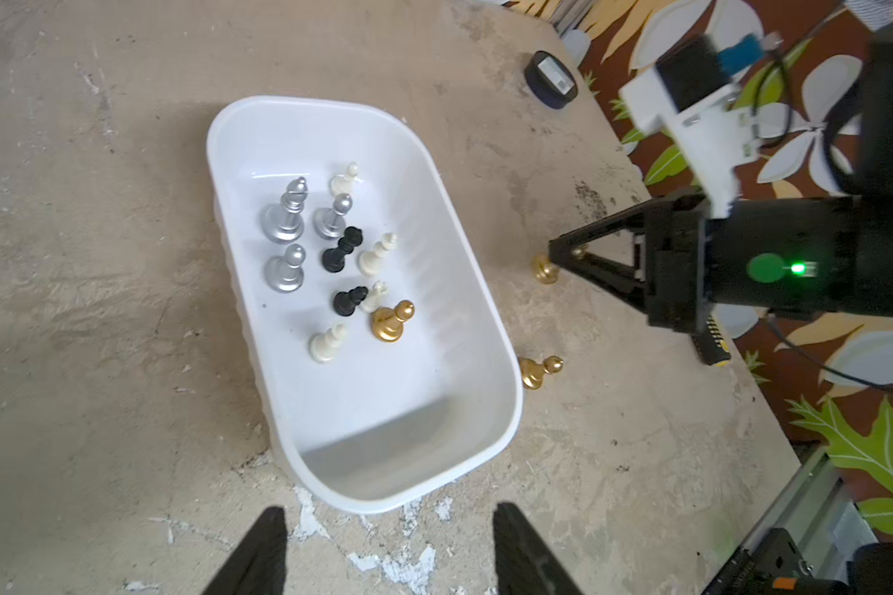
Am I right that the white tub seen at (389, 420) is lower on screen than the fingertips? No
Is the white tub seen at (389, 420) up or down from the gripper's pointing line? Down
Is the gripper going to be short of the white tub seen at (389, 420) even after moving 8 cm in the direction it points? Yes
